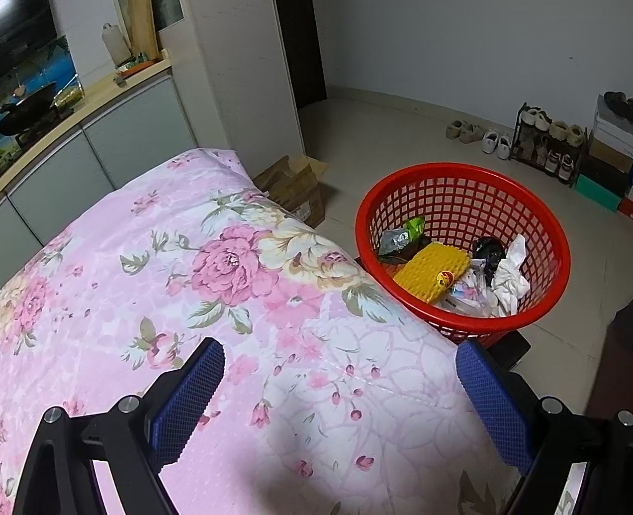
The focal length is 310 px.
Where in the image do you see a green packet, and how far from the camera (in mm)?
(413, 228), 317 mm

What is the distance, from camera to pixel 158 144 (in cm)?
100.5

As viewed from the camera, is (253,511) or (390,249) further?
(390,249)

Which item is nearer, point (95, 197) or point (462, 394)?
point (462, 394)

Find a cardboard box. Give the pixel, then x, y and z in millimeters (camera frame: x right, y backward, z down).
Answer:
(294, 183), at (-79, -1069, -263)

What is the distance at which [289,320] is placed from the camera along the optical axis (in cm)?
19.7

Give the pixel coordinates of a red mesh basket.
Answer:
(545, 223)

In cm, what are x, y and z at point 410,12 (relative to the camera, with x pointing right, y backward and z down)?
(53.9, -135.8, -149.9)

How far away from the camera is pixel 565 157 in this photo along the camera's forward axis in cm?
112.8

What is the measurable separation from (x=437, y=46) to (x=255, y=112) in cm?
129.8

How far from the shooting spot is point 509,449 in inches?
2.30

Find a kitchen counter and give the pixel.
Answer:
(93,104)

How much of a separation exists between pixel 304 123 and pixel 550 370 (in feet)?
6.441

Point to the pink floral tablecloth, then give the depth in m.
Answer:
(140, 277), 0.250 m

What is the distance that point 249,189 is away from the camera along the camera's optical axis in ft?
1.041

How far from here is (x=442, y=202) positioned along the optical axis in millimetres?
330

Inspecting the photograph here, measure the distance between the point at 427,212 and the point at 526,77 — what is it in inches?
63.22

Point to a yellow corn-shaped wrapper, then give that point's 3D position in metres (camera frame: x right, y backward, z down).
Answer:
[431, 272], at (0.099, -0.253, 0.013)

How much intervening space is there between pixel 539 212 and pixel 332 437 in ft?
0.927

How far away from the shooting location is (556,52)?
933 mm

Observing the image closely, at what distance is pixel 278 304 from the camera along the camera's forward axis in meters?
0.207

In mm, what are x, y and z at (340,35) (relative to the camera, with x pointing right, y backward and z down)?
(143, -1797, -1613)

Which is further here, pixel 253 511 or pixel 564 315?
pixel 564 315
